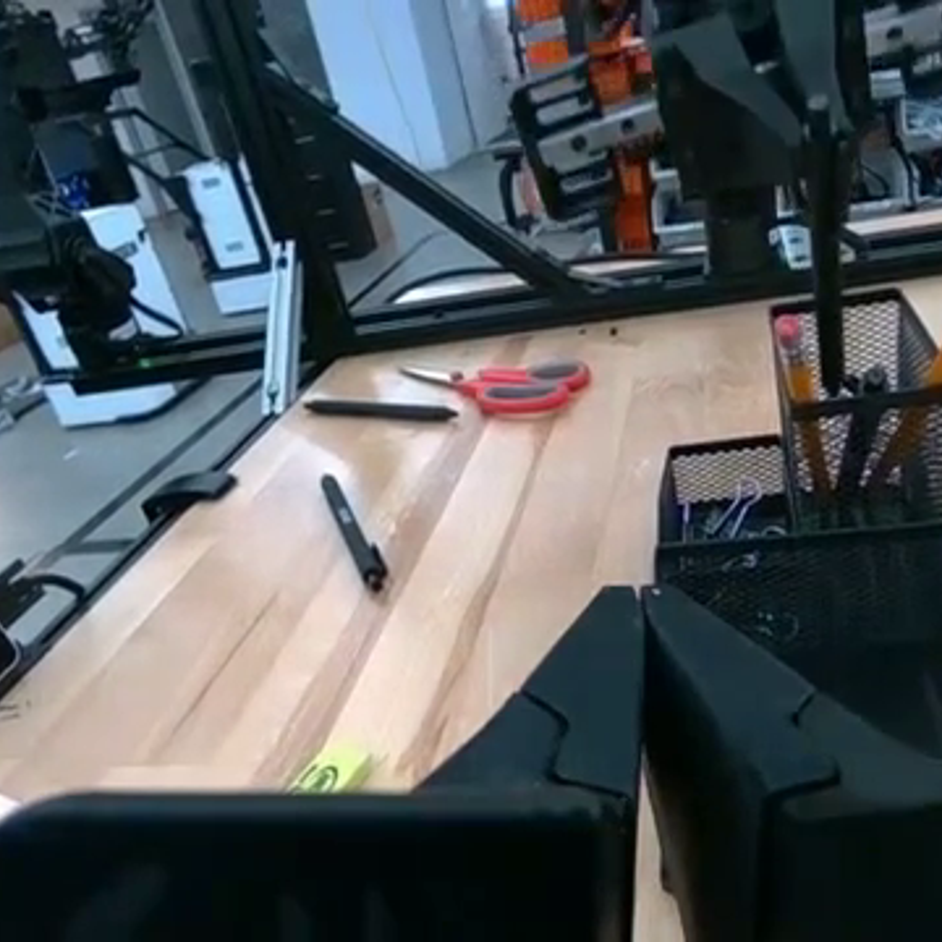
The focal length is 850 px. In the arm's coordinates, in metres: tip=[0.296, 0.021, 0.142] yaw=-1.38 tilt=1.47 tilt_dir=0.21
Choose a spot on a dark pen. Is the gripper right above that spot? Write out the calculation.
Dark pen: pixel (365, 550)
Going straight down, the gripper lands: below the image
Error right in the image ≈ -0.139 m
Error up in the image ≈ 0.289 m
Image right, in the arm's axes = (cos(yaw), sin(yaw)) = (cos(-1.38), sin(-1.38)) = (0.190, -0.982)
Image up, in the arm's axes = (-sin(yaw), cos(yaw)) = (0.982, 0.190)
Move = error right × image right + error up × image up = -0.139 × (0.190, -0.982) + 0.289 × (0.982, 0.190) = (0.257, 0.191) m
Target = tip + move = (0.296, 0.021) + (0.257, 0.191) = (0.553, 0.212) m
Length of the move = √(0.257² + 0.191²) = 0.320 m
Lined up (within 0.02 m)? 0.320 ≥ 0.02, so no
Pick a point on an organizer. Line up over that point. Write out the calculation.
Organizer: pixel (870, 440)
Going straight down, the gripper lands: below the image
Error right in the image ≈ 0.086 m
Error up in the image ≈ 0.176 m
Image right, in the arm's axes = (cos(yaw), sin(yaw)) = (cos(-1.38), sin(-1.38)) = (0.190, -0.982)
Image up, in the arm's axes = (-sin(yaw), cos(yaw)) = (0.982, 0.190)
Move = error right × image right + error up × image up = 0.086 × (0.190, -0.982) + 0.176 × (0.982, 0.190) = (0.189, -0.051) m
Target = tip + move = (0.296, 0.021) + (0.189, -0.051) = (0.485, -0.030) m
Length of the move = √(0.189² + (-0.051)²) = 0.196 m
Lined up before the move (within 0.02 m)? 0.196 ≥ 0.02, so no
